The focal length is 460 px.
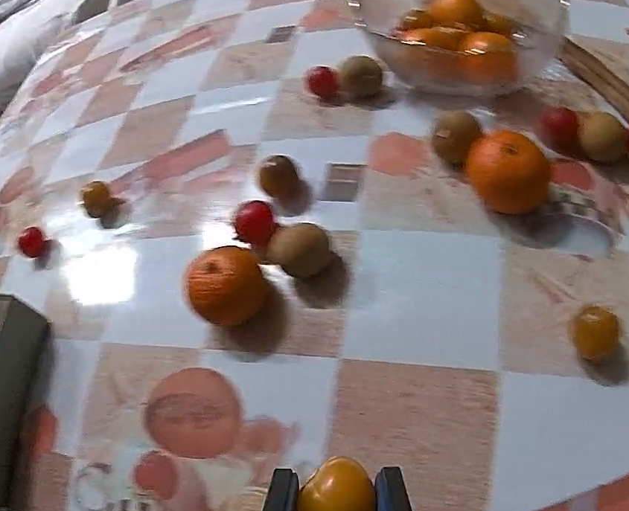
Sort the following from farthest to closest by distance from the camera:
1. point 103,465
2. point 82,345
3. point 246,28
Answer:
1. point 246,28
2. point 82,345
3. point 103,465

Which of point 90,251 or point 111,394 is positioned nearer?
point 111,394

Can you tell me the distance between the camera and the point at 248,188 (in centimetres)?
25.1

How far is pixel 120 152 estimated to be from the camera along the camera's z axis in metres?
0.311

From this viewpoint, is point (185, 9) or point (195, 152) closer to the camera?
point (195, 152)

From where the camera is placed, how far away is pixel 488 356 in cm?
17.0

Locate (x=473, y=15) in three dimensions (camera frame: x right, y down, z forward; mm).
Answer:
(95, -158, 250)

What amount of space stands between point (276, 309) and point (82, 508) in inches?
5.53

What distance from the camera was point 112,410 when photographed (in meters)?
0.204

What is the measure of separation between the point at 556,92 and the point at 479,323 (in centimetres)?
16.2

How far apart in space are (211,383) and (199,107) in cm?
20.2

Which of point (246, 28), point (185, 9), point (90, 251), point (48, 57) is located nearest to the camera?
point (90, 251)

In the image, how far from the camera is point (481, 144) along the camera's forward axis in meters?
0.192

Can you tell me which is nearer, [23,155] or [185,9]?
[23,155]

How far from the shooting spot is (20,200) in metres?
0.332

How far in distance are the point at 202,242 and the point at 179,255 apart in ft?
0.048

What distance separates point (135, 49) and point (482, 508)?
0.470 metres

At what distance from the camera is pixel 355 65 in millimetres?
252

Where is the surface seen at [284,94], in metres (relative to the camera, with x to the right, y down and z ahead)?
(-0.020, -0.107, 0.288)

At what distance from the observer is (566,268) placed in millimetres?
181

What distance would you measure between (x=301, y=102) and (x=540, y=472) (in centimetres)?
24.2

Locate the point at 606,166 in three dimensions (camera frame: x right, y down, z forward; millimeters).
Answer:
(149, -55, 203)

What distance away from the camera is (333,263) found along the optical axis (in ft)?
0.693
